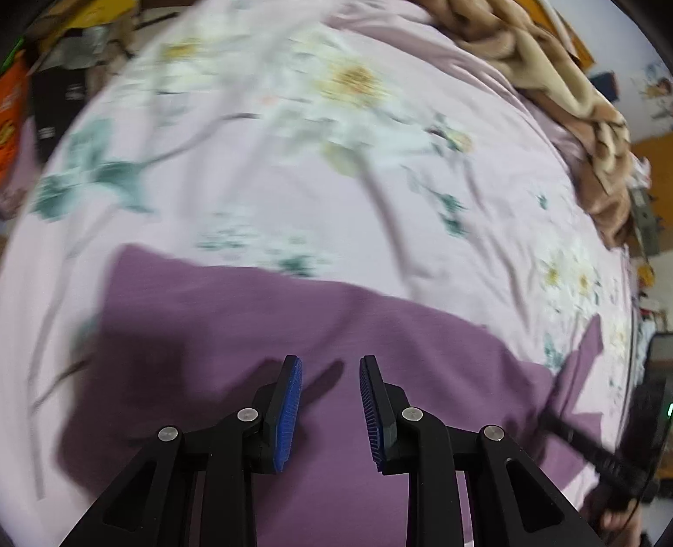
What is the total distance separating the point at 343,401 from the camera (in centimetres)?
13.5

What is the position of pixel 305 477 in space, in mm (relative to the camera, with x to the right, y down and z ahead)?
(-17, 113, 118)

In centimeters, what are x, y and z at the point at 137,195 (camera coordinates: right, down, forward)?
(-12.1, -5.1, 12.8)

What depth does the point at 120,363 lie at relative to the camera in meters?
0.095

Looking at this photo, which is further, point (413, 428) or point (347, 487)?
point (347, 487)

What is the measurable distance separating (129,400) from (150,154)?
5.90 inches

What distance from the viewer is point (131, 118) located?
0.429ft

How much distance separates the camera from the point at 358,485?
0.410 ft

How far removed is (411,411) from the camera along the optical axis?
0.074 m

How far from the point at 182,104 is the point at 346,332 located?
20.0 cm

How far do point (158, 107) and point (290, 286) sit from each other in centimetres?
17.1

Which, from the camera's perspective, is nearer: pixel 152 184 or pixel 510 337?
pixel 152 184

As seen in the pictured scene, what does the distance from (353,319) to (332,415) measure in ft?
0.179

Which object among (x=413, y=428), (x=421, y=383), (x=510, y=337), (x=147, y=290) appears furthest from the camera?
(x=510, y=337)

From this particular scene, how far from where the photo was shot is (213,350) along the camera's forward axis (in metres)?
0.116

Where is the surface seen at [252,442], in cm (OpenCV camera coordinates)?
(-2.4, 4.8, 6.3)

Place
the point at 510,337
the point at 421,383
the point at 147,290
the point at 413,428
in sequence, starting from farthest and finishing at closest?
the point at 510,337 → the point at 421,383 → the point at 147,290 → the point at 413,428

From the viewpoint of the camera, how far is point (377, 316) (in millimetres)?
152

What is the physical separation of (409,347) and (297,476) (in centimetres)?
10.3

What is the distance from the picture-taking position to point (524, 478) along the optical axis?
43 millimetres

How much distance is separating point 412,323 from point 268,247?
10.3 cm

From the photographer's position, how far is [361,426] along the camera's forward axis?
0.134m
